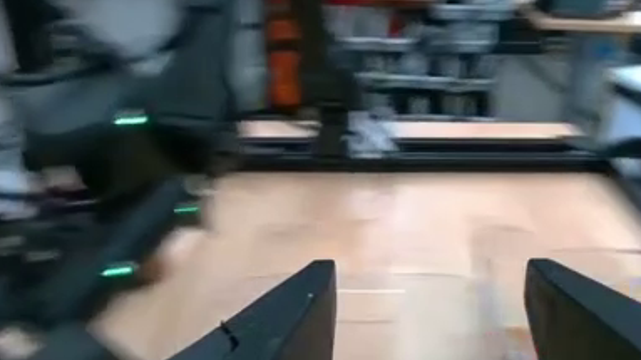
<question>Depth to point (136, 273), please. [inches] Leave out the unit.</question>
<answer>13.6</answer>
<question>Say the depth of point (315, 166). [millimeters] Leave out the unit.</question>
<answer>734</answer>
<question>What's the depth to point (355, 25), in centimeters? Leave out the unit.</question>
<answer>228.1</answer>
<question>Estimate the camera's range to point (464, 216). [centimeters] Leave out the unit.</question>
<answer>61.8</answer>
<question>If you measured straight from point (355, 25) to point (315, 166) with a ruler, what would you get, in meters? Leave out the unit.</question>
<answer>1.677</answer>
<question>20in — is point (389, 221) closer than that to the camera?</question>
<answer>no</answer>
